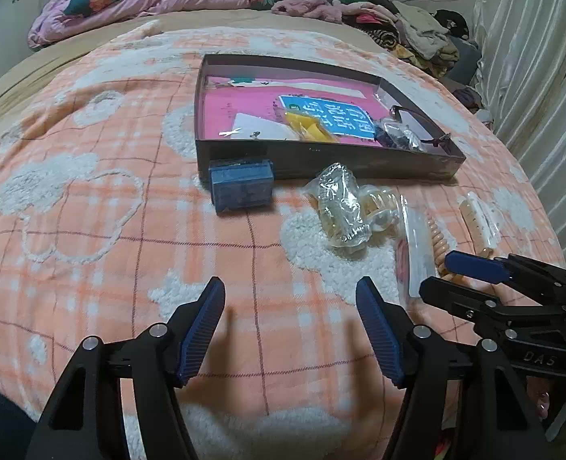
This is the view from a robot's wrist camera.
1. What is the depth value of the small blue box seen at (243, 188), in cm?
16.2 cm
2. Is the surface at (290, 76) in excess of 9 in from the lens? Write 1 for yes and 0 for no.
1
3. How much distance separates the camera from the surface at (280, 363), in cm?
13.0 cm
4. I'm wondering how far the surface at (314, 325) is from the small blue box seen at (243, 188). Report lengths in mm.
99 mm
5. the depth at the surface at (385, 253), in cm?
18.5 cm
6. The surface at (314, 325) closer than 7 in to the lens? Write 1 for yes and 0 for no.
1
